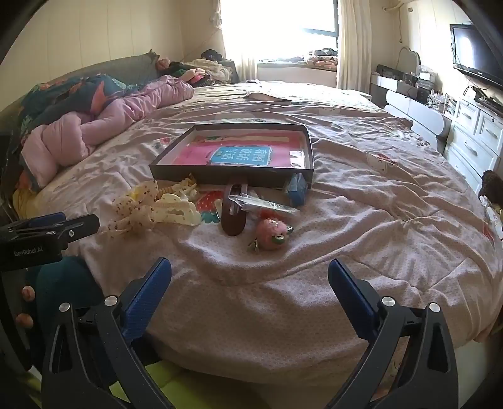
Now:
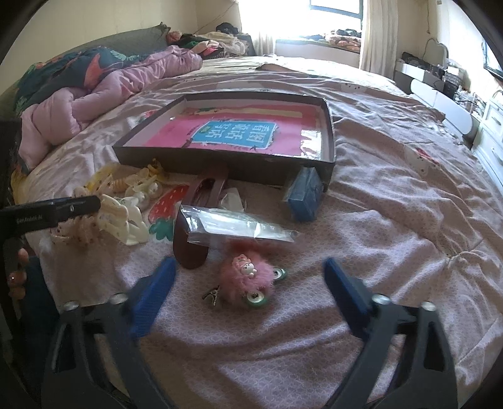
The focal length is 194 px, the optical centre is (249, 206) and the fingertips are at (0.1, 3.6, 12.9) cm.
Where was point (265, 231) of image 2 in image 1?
[278, 207]
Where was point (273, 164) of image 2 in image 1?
[275, 173]
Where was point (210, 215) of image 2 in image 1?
[248, 200]
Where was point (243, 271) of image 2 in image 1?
[271, 223]
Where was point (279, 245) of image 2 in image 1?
[286, 215]
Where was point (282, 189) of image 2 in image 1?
[282, 189]
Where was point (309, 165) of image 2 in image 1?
[298, 172]
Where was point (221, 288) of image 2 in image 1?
[259, 238]
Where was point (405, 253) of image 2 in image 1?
[364, 215]
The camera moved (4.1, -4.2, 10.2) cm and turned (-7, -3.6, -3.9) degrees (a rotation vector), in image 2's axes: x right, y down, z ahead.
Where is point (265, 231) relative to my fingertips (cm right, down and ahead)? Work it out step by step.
Same point in image 1: (278, 207)
Lens distortion: small
With the camera's turn undone = (278, 207) rotated by (7, 3.6, 3.9) degrees = (292, 186)
Shift in y = 186 − 231 = -45 px
Pixels from centre = 186 − 206 = -20 px
Depth = (focal length × move down − pixels from centre × move ahead) ÷ shift = (194 × (-4.2) − (-20) × 10.2) ÷ (-45) = (-814.8 − (-204)) ÷ (-45) = -610.8 ÷ (-45) = 13.6 cm
Right of the camera = (x − centre x) × depth ÷ focal length = (265 − 249) × 13.6 ÷ 194 = 1.1 cm
Down from the camera = (y − centre y) × depth ÷ focal length = (231 − 206) × 13.6 ÷ 194 = 1.8 cm
Offset = (right, down, depth) − fingertips = (1.1, 1.8, 13.6) − (0.1, 3.6, 12.9) = (1.0, -1.8, 0.7) cm
If I closed now, would that point be between the fingertips? maybe
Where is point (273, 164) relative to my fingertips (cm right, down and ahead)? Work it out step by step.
Same point in image 1: (275, 173)
Lens distortion: small
With the camera's turn undone = (275, 173) rotated by (7, 3.6, 3.9) degrees = (292, 150)
Shift in x = 292 − 273 = 19 px
Pixels from centre = 292 − 249 = 43 px
Depth = (focal length × move right − pixels from centre × move ahead) ÷ shift = (194 × 4.1 − 43 × 10.2) ÷ 19 = (795.4 − 438.6) ÷ 19 = 356.8 ÷ 19 = 18.8 cm
Right of the camera = (x − centre x) × depth ÷ focal length = (273 − 249) × 18.8 ÷ 194 = 2.3 cm
Down from the camera = (y − centre y) × depth ÷ focal length = (164 − 206) × 18.8 ÷ 194 = -4.1 cm
Offset = (right, down, depth) − fingertips = (2.3, -4.1, 18.8) − (0.1, 3.6, 12.9) = (2.2, -7.7, 5.9) cm
If I closed now, would that point be between the fingertips? no
